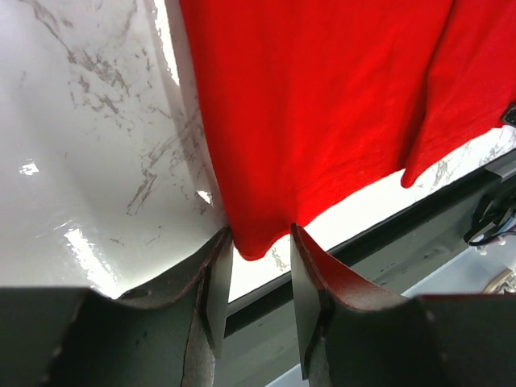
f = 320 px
Horizontally, the red cloth located at (322, 97) is offset from the gripper to the right.
The camera is separated from the red cloth located at (322, 97) by 130 mm.
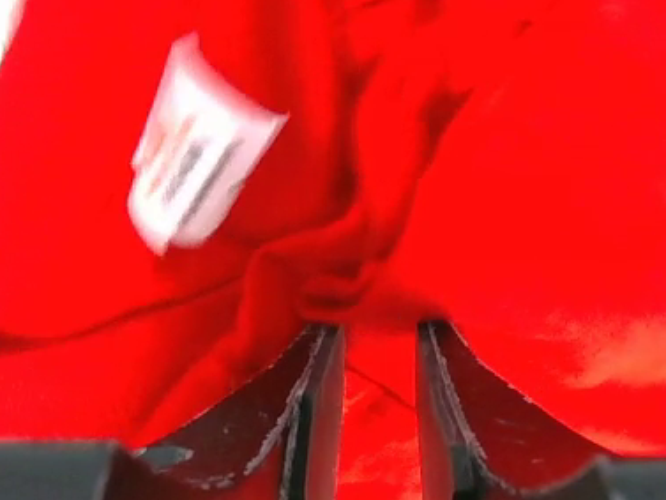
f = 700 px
Horizontally, the white neck label is offset from the gripper to the left.
The camera is separated from the white neck label by 115 mm.
